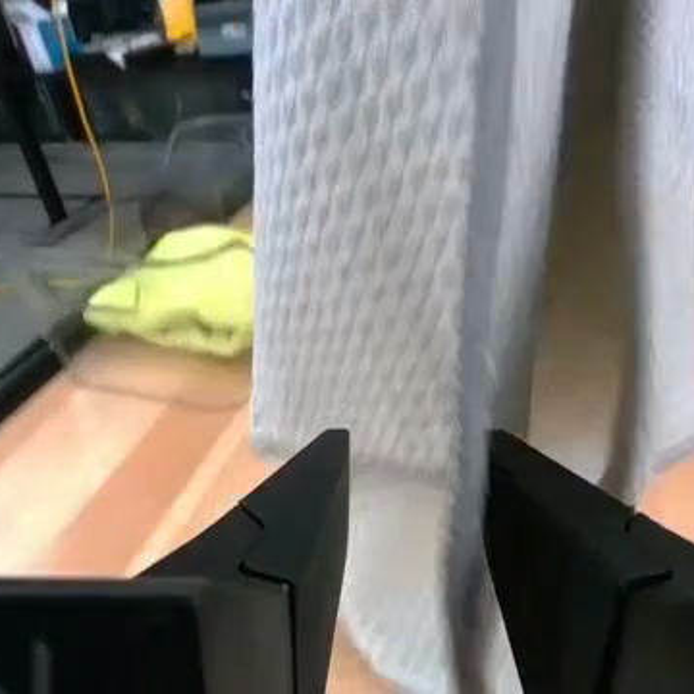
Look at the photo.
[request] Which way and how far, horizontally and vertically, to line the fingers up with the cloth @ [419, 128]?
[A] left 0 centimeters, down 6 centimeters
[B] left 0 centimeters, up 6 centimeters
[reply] B
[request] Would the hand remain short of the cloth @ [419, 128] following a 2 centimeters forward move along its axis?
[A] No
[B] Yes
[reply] A
